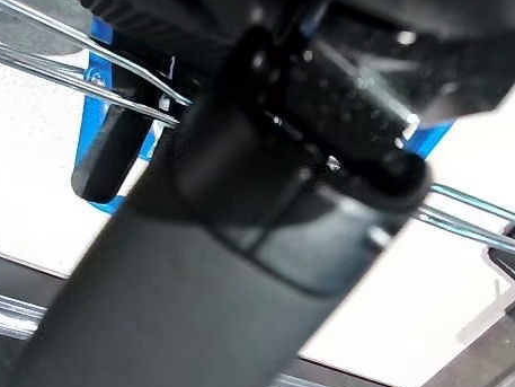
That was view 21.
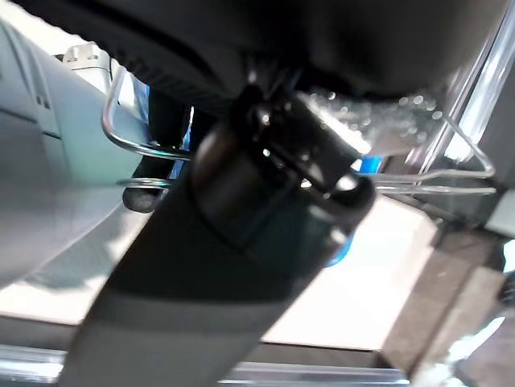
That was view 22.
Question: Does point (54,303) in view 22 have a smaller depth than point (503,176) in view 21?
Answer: Yep.

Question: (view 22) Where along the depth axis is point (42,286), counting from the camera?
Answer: Around 21.0 inches.

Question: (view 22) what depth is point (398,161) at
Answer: Around 23.1 inches.

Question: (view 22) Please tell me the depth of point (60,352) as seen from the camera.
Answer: Around 19.3 inches.

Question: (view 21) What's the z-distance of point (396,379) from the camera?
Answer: Around 45.9 inches.

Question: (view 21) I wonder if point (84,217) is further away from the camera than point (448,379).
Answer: Nope.

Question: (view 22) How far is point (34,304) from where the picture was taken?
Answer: Around 21.3 inches.

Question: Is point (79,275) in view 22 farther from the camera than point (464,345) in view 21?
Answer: Nope.

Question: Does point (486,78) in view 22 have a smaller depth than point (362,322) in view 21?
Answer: Yep.

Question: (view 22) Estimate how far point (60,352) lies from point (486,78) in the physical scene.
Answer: Around 40.6 inches.

